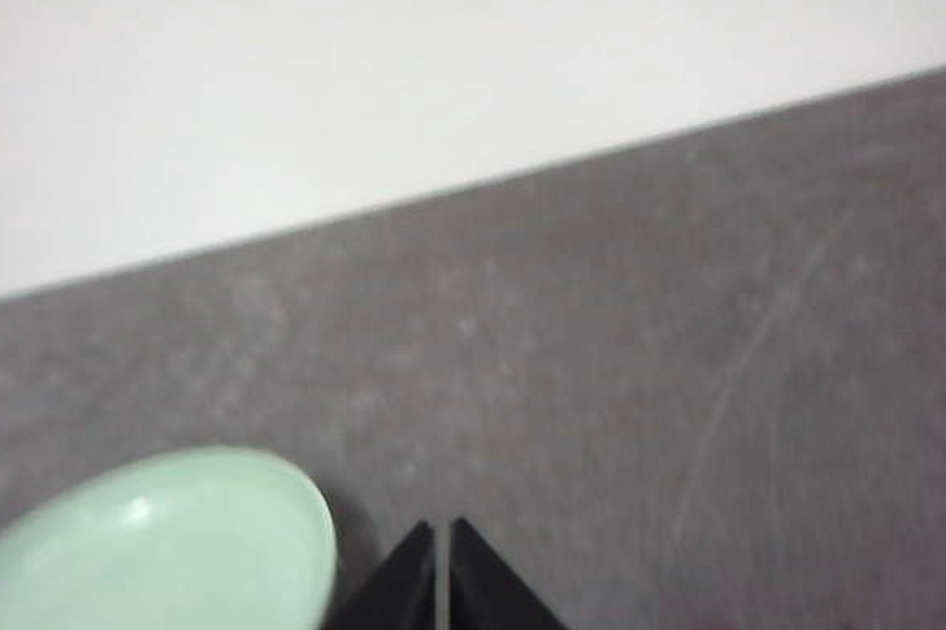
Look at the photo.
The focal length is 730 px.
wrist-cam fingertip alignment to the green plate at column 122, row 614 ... 14.2 cm to the left and 15.0 cm down.
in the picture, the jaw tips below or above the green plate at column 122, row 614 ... Above.
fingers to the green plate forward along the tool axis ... 16.5 cm.
